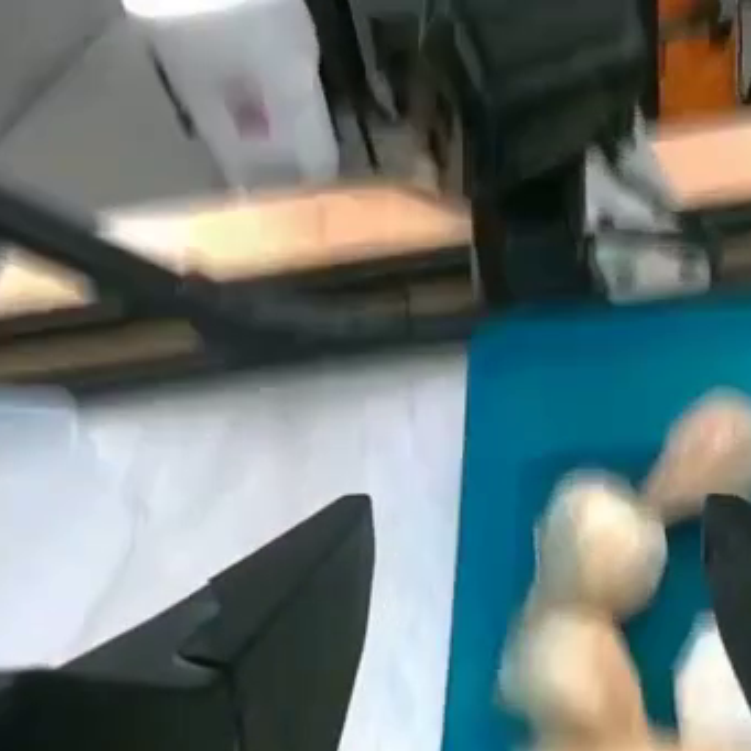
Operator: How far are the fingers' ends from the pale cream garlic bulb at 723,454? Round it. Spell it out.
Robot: six inches
